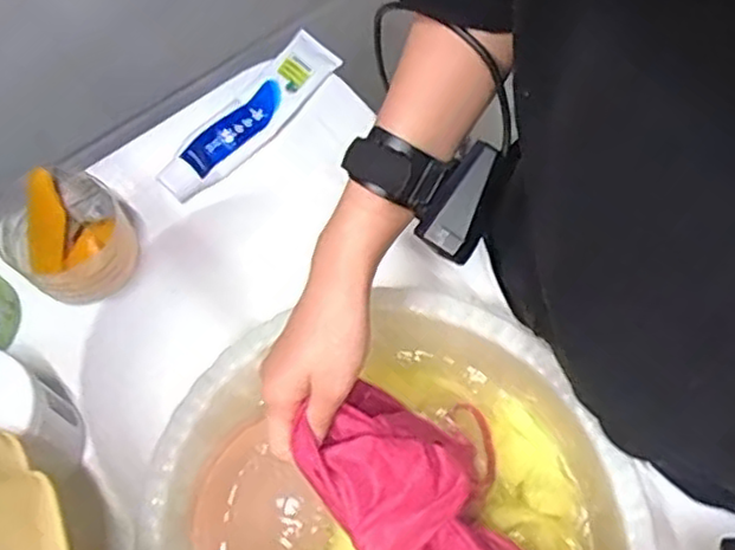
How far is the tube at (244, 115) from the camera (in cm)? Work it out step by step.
Edge pixels: (173, 195), (324, 47)
True span ≈ 19.7 cm
Span in pixels = sqrt((324 - 173)^2 + (195 - 47)^2) = 211 px
Focal length ≈ 730 px
Depth = focal length * true span / span in pixels = 730 * 19.7 / 211 = 68.2 cm
